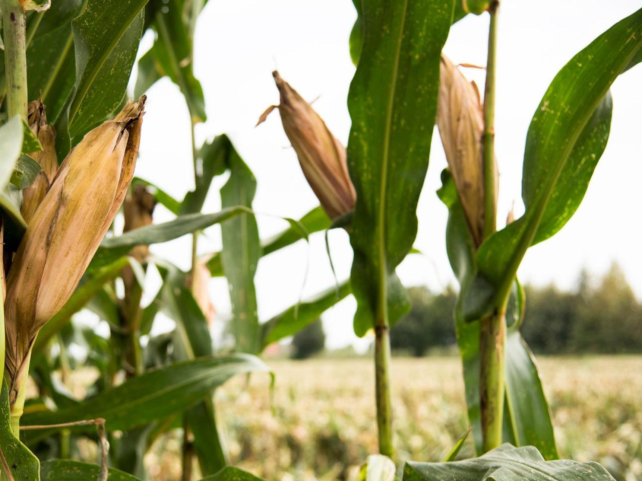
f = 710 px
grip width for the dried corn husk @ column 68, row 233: 6 cm
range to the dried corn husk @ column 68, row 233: 56 cm
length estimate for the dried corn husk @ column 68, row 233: 26 cm
